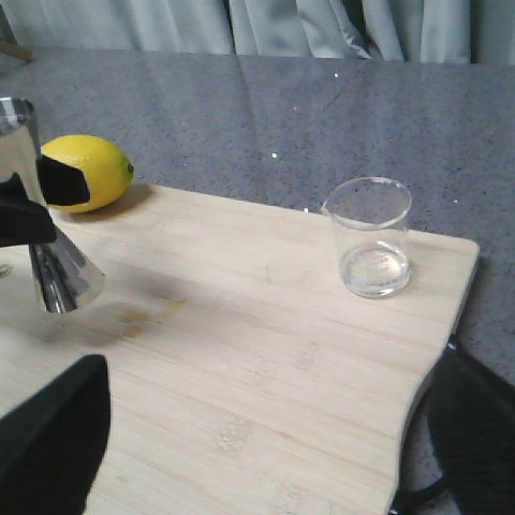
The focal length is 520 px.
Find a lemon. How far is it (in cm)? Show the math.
Position in the image: (103, 161)
Edges: (82, 134), (96, 208)
Size in the image = sqrt((96 - 82)^2 + (208 - 134)^2) = 75 px
Actual size ≈ 6.1 cm
Distance from the camera = focal length * actual size / size in the image = 520 * 6.1 / 75 = 42.3 cm
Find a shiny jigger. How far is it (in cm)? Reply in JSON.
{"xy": [2, 150], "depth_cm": 24.1}
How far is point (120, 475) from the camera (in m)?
0.271
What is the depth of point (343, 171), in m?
0.481
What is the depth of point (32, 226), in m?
0.268
